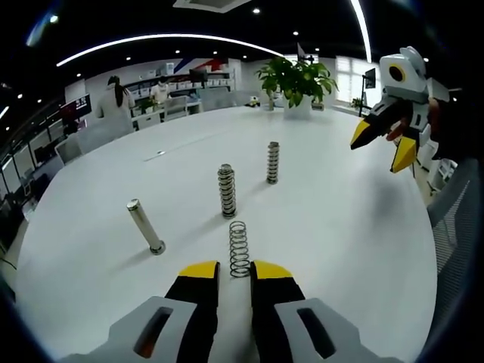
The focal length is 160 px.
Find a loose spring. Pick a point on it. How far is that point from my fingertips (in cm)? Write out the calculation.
Where the fingertips would meet: pixel (243, 263), depth: about 11.6 cm
Loose spring: pixel (240, 245), depth: about 13.9 cm
Forward = object depth - fingertip depth = 13.9 - 11.6 = 2.3 cm
Right of the fingertips: about -0.2 cm
Down from the fingertips: about -0.7 cm
Distance = sqrt(forward^2 + right^2 + down^2) = sqrt(2.3^2 + (-0.2)^2 + (-0.7)^2) = 2.4 cm
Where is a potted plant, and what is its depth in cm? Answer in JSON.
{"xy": [296, 79], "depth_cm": 55.4}
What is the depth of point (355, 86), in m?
3.074
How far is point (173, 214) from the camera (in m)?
0.178
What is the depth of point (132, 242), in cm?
14.0
